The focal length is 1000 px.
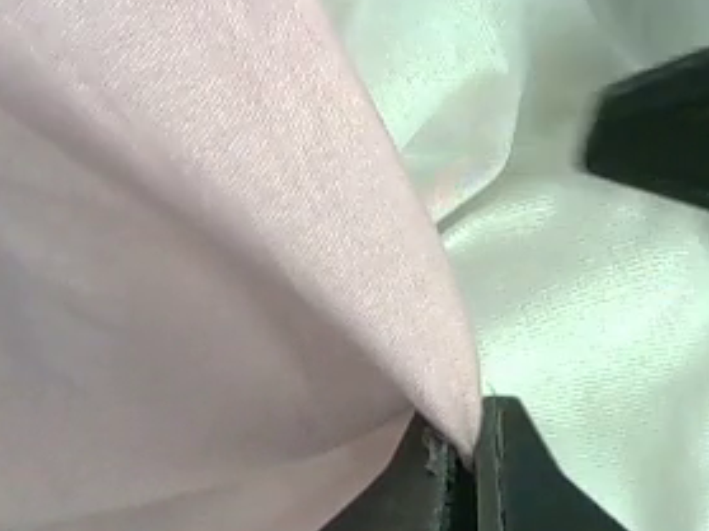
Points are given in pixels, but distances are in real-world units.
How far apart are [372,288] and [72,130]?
4.7cm

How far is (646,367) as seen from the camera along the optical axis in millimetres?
178

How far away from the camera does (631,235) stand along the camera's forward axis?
0.586ft

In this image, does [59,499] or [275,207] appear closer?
[275,207]

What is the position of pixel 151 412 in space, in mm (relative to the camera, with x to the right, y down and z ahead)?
(-31, 23, 162)

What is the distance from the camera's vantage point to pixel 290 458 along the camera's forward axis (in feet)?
0.53

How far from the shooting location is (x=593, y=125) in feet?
0.49

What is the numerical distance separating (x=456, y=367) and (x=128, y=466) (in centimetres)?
6.3

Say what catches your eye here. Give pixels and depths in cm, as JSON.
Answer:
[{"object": "pillow", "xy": [649, 311], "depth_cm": 17.7}, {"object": "pink fabric", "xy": [13, 184], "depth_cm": 15.2}]

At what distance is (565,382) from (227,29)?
0.08 m

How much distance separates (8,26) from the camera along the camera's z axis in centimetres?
13.9

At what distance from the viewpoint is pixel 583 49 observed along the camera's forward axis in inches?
7.25

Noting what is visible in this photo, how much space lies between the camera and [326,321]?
0.462 ft

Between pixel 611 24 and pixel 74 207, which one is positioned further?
pixel 611 24

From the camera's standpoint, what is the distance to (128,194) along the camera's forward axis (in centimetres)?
14.7

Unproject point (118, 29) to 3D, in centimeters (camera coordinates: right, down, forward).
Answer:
(-3.1, -3.1, 13.9)

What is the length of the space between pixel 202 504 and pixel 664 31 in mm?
123
